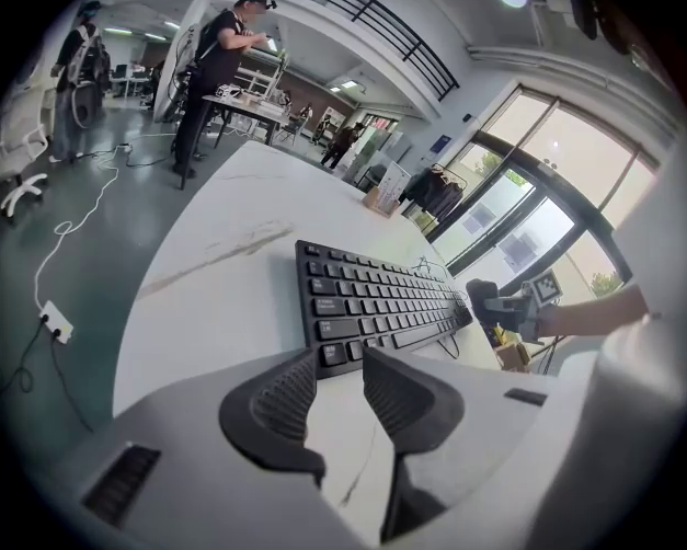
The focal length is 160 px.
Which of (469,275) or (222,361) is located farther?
(469,275)

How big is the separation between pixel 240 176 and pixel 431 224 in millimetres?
3562

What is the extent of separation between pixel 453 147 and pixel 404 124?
2007mm

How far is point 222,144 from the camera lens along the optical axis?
1.60m

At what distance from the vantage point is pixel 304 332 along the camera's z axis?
12.9 centimetres

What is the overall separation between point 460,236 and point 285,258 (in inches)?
127.37

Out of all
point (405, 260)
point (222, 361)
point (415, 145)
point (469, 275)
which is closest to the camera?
point (222, 361)

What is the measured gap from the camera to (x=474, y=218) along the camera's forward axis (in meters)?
2.31

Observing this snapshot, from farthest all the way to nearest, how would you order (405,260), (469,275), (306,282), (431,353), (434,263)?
(469,275) > (434,263) > (405,260) > (431,353) > (306,282)

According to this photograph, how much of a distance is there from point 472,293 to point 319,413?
16.99 inches

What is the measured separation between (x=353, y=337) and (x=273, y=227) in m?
0.15

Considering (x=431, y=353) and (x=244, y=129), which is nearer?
(x=431, y=353)

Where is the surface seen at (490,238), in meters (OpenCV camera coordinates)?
(2.331, -0.561, 2.074)

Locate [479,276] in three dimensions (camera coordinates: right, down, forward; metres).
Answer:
(2.168, 0.043, 2.206)

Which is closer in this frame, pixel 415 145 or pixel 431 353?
pixel 431 353

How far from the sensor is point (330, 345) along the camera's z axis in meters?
0.12

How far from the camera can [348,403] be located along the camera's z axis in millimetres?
111

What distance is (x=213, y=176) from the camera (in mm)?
171

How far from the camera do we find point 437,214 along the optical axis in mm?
2574

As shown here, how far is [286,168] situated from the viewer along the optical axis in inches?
12.37

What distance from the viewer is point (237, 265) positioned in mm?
129

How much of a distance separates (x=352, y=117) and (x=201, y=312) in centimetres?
850.1

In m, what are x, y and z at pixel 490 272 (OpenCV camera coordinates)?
(2.275, -0.023, 2.068)
